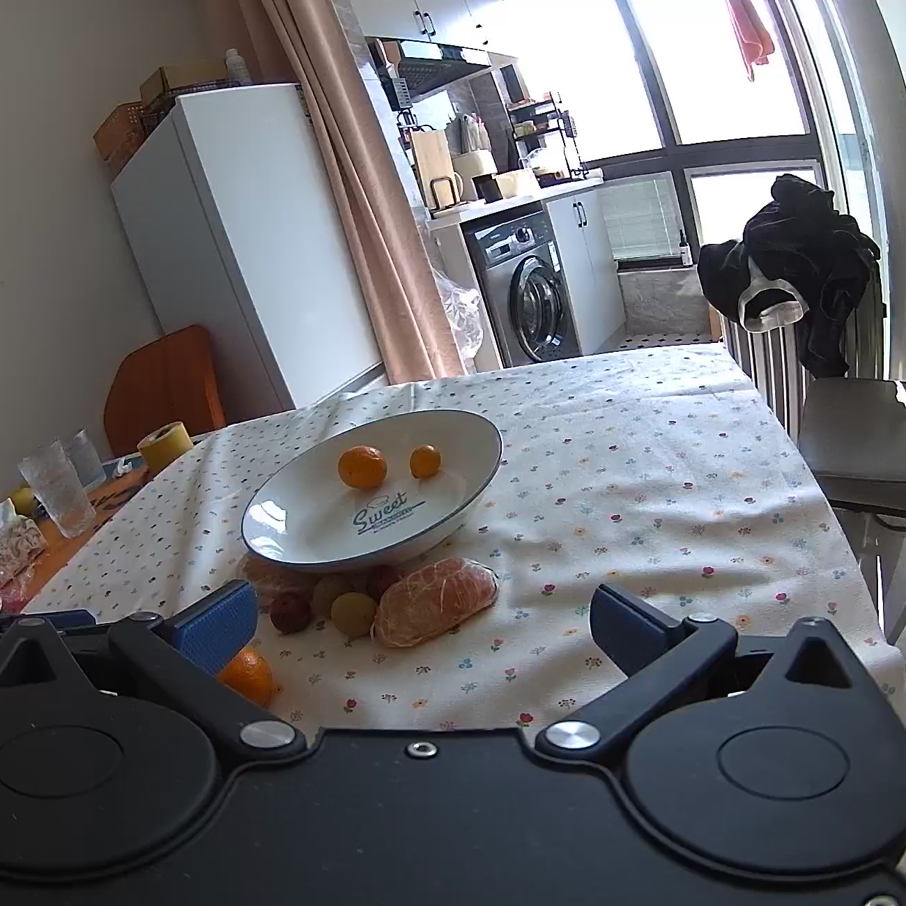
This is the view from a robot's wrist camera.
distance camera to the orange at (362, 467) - 41.7 centimeters.
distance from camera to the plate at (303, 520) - 41.8 centimeters.
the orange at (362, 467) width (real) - 4.0 centimeters.
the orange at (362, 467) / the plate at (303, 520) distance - 6.6 centimeters.
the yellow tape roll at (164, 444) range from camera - 68.9 centimeters.
